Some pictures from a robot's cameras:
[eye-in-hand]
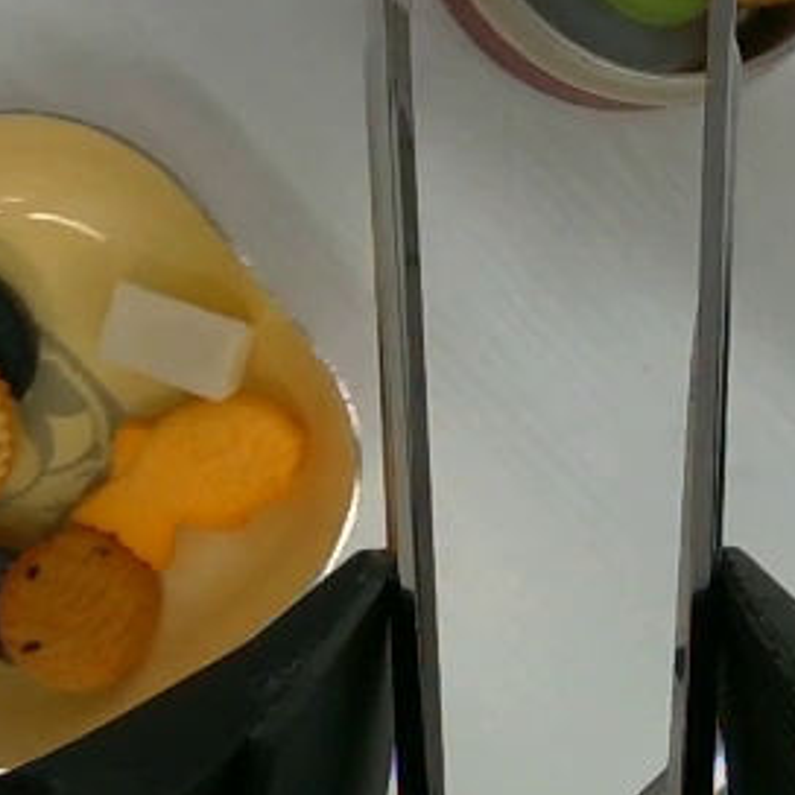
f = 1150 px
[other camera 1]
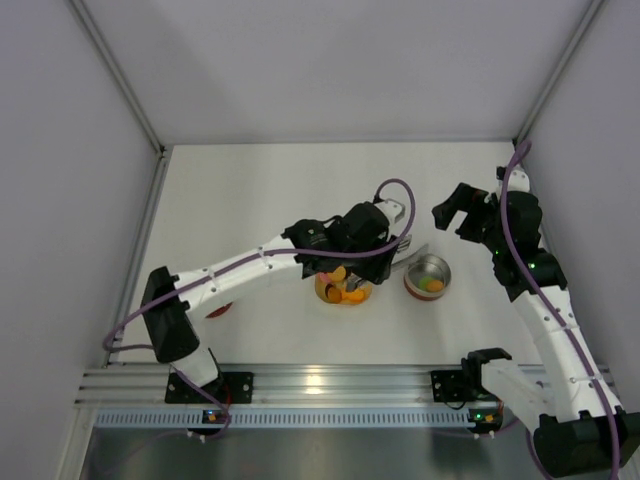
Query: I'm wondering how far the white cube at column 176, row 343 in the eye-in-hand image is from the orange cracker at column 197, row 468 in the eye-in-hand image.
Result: 0.034 m
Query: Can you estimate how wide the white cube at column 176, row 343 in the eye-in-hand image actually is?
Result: 0.021 m
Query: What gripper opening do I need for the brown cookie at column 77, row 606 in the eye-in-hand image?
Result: 0.042 m
